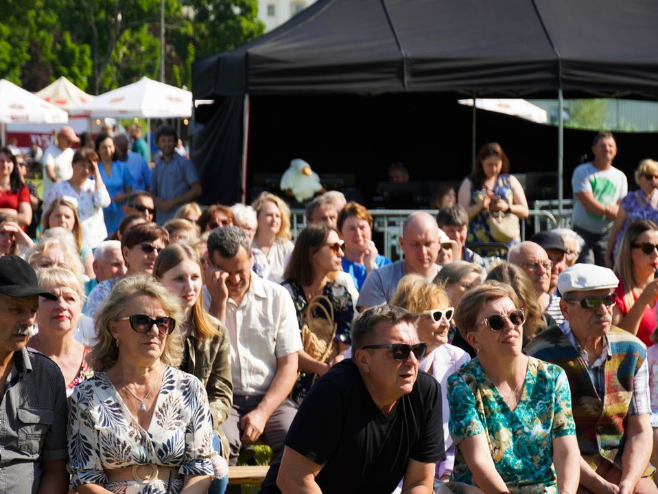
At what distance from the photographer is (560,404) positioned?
7.17 metres

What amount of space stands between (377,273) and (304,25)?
8.04 metres

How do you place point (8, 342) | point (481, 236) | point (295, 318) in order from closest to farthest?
1. point (8, 342)
2. point (295, 318)
3. point (481, 236)

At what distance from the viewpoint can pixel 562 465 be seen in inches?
277

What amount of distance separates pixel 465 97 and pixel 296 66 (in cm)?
924

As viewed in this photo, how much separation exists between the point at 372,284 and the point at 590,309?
135 inches

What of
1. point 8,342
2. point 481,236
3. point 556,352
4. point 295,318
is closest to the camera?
point 8,342

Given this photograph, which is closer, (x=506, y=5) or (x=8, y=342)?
(x=8, y=342)

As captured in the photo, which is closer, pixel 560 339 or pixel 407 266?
pixel 560 339

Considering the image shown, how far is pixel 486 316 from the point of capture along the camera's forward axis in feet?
23.7

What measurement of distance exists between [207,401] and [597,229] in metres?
11.6

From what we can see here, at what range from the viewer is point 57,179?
83.1ft

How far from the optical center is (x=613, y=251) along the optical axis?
1554 cm

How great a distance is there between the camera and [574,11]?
19590 mm

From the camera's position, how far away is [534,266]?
10683mm

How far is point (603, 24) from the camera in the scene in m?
19.3

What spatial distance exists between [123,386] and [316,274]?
13.6 ft

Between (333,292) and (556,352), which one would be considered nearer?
(556,352)

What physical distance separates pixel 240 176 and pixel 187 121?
33158mm

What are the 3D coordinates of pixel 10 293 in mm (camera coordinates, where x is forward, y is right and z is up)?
(6513, -1159, -170)

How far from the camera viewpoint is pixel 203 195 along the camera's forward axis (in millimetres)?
20646

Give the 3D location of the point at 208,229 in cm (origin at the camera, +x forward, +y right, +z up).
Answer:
(1349, -91, 13)

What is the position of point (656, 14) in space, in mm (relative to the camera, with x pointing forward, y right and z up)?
(19934, 3634, 2575)
